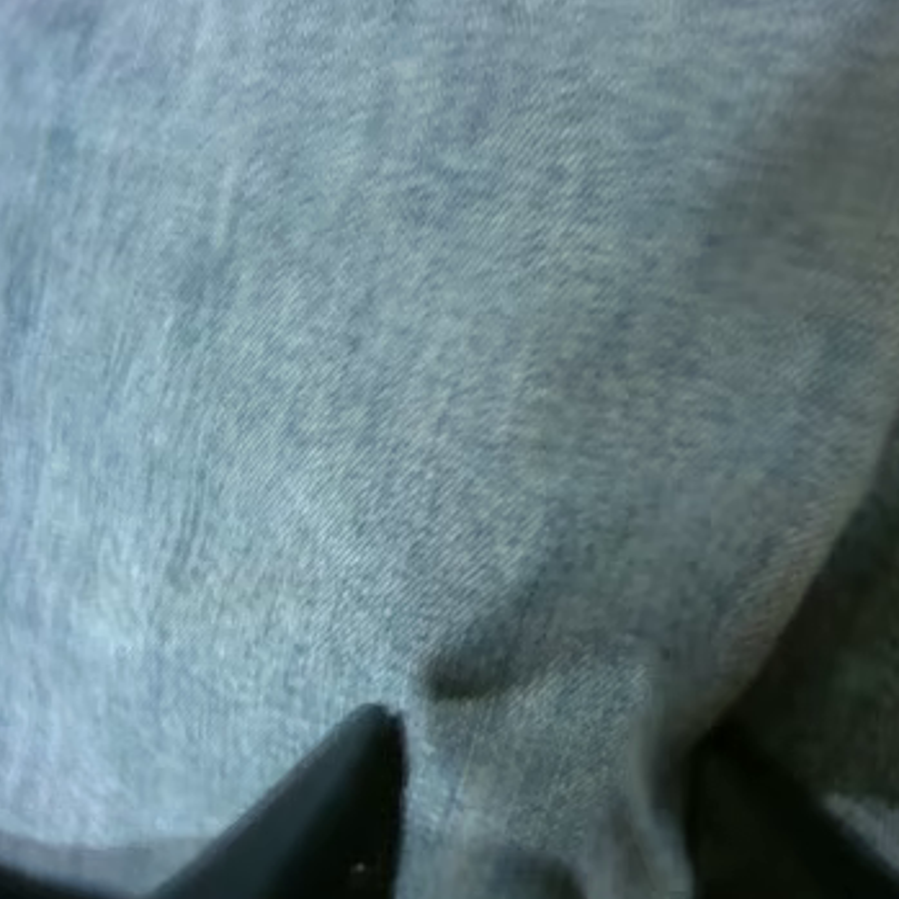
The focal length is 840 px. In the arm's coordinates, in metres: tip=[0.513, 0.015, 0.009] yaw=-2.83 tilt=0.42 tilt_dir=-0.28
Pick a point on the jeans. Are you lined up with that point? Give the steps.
Jeans: pixel (588, 369)
Where the gripper would land: (540, 746)
Error right in the image ~ 0.004 m
Error up in the image ~ 0.043 m
Image right, in the arm's axes = (cos(yaw), sin(yaw)) = (cos(-2.83), sin(-2.83)) = (-0.952, -0.307)
Image up, in the arm's axes = (-sin(yaw), cos(yaw)) = (0.307, -0.952)
Move = error right * image right + error up * image up = 0.004 * (-0.952, -0.307) + 0.043 * (0.307, -0.952) = (0.009, -0.042) m
Goal = tip + move = (0.513, 0.015) + (0.009, -0.042) = (0.522, -0.027) m
Length of the move = sqrt(0.009**2 + (-0.042)**2) = 0.043 m
Lined up (within 0.02 m)? 0.043 >= 0.02, so no
